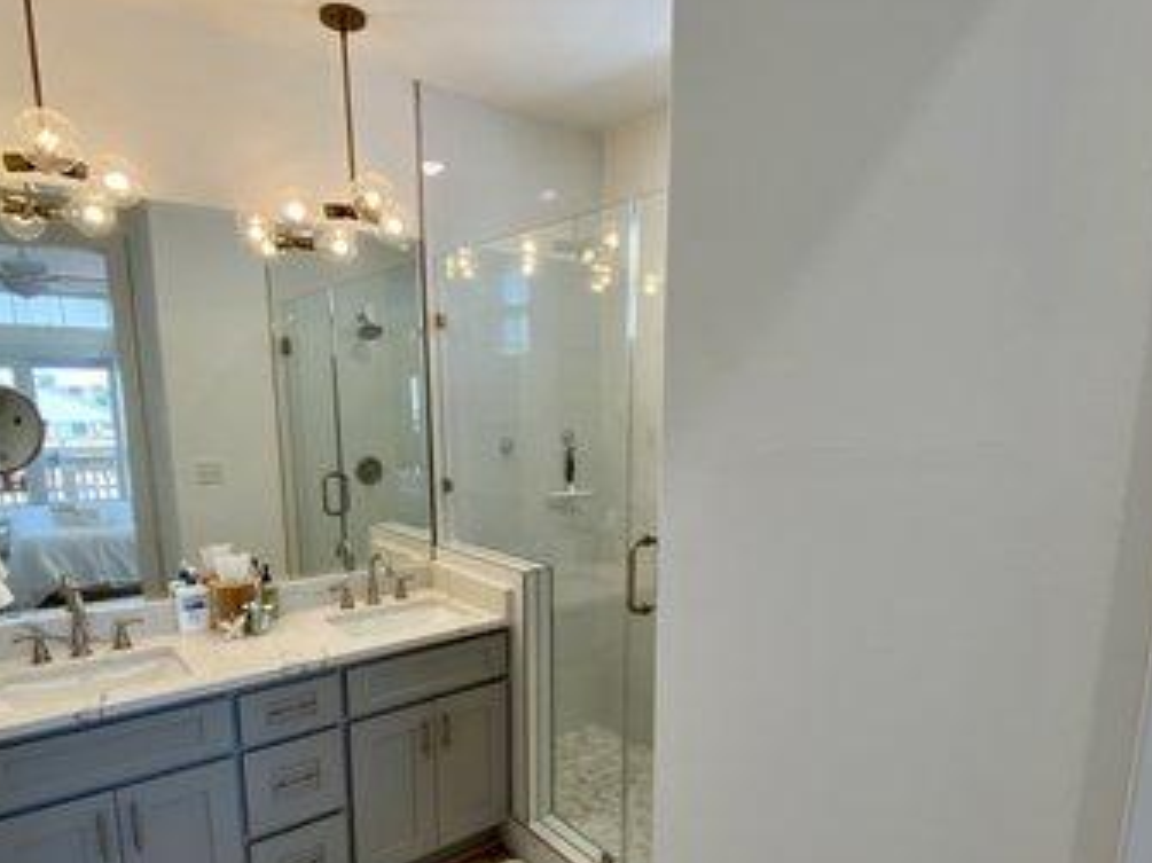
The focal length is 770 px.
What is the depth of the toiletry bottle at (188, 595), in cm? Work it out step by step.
Endpoints: (188, 565), (193, 632)
Real size: about 20.8 cm
Size in the image = sqrt((193 - 188)^2 + (632 - 565)^2) = 67 px
Depth = focal length * real size / size in the image = 770 * 20.8 / 67 = 239.0 cm
